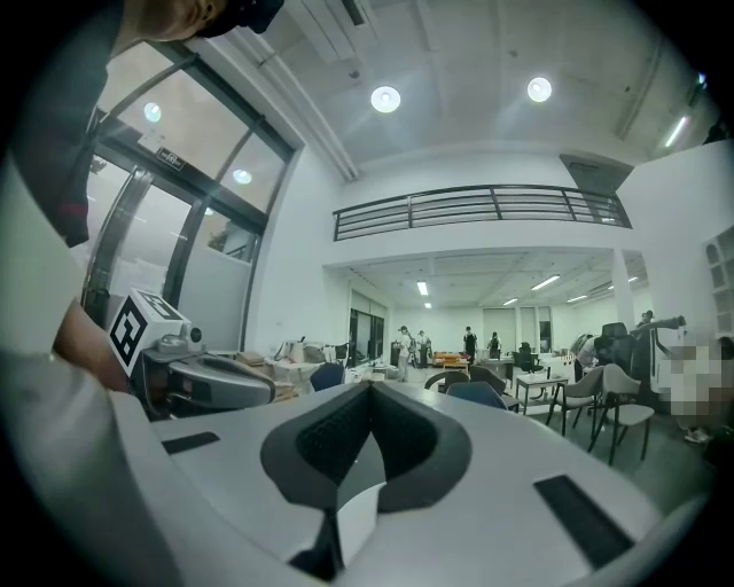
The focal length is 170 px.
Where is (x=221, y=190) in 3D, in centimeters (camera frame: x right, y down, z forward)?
(-219.1, -148.3, 188.3)

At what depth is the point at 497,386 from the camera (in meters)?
1.41

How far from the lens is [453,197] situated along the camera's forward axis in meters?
3.07

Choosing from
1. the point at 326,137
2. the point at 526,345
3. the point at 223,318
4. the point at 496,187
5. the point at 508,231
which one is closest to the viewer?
the point at 223,318

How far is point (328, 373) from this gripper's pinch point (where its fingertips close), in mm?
2055

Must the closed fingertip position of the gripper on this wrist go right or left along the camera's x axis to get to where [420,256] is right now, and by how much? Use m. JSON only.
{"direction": "right", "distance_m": 0.909}

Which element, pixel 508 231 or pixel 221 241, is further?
pixel 508 231

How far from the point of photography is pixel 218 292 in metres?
2.00

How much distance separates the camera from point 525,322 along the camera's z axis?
6.04 metres

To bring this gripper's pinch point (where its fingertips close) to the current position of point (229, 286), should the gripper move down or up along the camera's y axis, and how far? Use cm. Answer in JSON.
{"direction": "up", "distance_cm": 12.6}

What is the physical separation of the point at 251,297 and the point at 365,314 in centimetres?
414.2

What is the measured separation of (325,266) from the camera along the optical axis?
3.64 m

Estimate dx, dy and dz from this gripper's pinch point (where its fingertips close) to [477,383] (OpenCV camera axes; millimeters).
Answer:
(795, 627, 957)

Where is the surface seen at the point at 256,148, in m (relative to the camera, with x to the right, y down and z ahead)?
(-2.128, -2.671, 2.343)

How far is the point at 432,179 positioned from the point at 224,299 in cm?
459.1

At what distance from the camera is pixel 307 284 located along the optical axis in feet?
10.50

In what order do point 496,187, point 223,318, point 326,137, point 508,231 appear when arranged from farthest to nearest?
1. point 326,137
2. point 496,187
3. point 508,231
4. point 223,318

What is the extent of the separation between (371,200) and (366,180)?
795 millimetres

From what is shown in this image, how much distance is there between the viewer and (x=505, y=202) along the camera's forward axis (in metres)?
2.67

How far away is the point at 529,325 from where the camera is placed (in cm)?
595.4

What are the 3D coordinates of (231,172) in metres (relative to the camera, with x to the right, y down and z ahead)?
(-2.238, -1.911, 2.015)

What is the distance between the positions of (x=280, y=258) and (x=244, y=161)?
1.92 meters

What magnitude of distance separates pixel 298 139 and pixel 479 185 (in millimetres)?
3959

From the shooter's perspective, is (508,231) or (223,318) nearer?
(223,318)

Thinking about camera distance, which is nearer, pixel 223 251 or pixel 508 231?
pixel 223 251

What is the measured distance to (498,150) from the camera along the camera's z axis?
2959 millimetres

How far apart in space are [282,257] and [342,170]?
10.030ft
